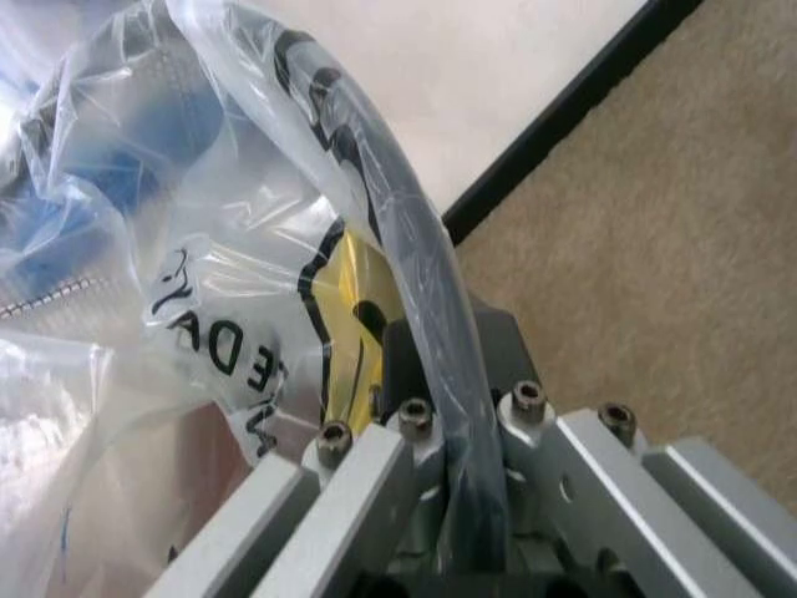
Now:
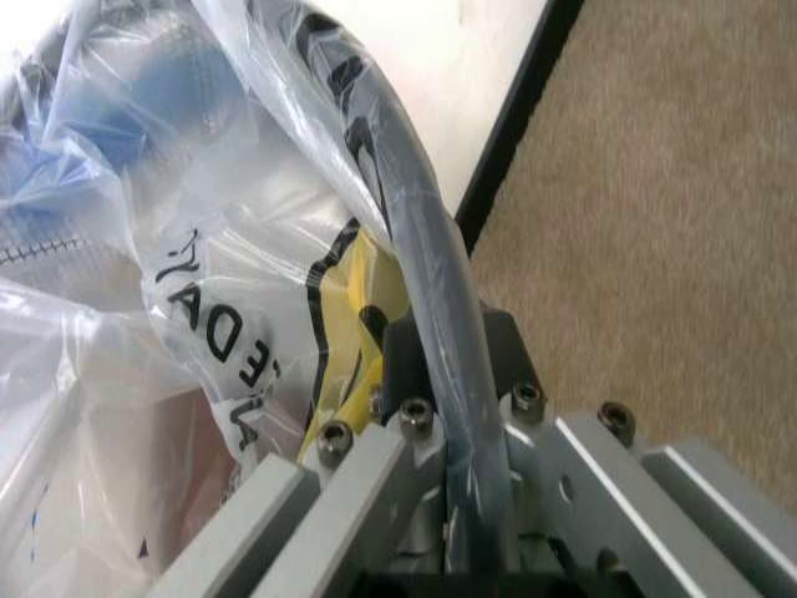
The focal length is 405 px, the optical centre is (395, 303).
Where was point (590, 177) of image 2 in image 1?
[653, 176]
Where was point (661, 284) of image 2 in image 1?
[686, 308]
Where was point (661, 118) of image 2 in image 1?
[744, 153]
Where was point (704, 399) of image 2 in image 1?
[689, 426]
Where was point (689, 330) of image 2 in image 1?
[697, 361]
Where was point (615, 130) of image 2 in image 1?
[694, 142]
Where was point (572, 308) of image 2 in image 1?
[593, 289]
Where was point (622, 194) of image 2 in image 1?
[678, 207]
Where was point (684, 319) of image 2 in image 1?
[696, 349]
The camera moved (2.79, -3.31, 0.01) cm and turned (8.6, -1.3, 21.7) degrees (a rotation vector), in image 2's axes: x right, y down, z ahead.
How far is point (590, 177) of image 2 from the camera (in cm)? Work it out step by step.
Match in image 1: (653, 176)
Lens distortion: small, but non-square pixels can throw off triangulation
Depth ~ 45.8 cm
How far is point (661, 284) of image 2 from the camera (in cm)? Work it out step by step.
Match in image 1: (686, 308)
Lens distortion: small
Corrected for the turn = (686, 308) rotated by (-8.6, 1.3, -21.7) degrees = (690, 257)
Parallax in x = 690 - 661 = 29 px
Pixels from centre = 690 - 395 = 295 px
Depth = (focal length * move right - pixels from centre * move ahead) / parallax = (405 * 2.79 - 295 * 0.01) / 29 = (1129.95 - 2.95) / 29 = 1127 / 29 = 38.9 cm
